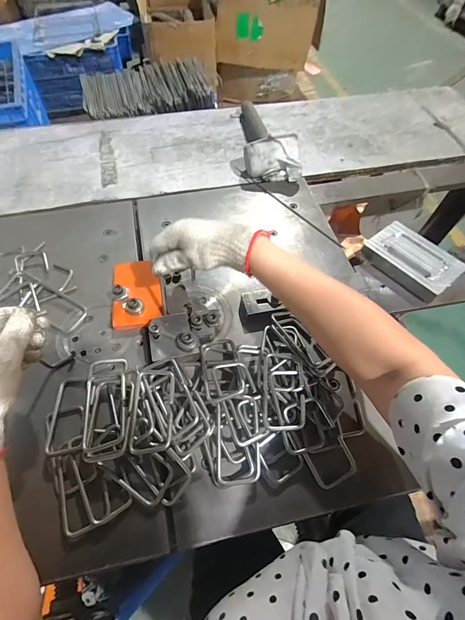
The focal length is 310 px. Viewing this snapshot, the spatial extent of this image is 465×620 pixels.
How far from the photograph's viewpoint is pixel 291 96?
2.477 m

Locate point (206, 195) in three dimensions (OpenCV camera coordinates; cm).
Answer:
(-5.4, -22.8, 64.4)

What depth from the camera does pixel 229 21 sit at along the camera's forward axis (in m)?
2.038

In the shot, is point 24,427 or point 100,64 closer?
point 24,427

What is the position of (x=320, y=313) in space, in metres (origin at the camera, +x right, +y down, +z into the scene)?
(0.097, 0.006, 0.344)

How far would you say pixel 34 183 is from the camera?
65.5 cm

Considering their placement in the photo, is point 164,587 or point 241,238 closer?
point 241,238

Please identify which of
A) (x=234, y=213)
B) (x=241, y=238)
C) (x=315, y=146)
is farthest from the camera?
(x=315, y=146)

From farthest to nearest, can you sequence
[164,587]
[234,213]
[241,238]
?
[164,587] → [234,213] → [241,238]

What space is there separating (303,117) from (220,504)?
2.934ft

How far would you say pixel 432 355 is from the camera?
31.2cm

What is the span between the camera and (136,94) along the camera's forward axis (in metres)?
1.489

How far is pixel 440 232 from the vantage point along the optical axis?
91.3cm

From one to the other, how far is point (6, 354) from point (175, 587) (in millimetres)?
1044

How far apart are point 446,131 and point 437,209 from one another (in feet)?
0.596

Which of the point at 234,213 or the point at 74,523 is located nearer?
the point at 74,523

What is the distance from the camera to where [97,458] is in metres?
0.338

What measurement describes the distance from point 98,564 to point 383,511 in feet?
1.496

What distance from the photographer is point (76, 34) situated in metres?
2.069

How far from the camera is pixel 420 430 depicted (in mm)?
260

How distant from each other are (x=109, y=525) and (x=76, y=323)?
0.283 metres

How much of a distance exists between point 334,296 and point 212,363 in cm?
18.6

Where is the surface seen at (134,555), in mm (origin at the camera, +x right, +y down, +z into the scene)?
(-108, 271, 310)
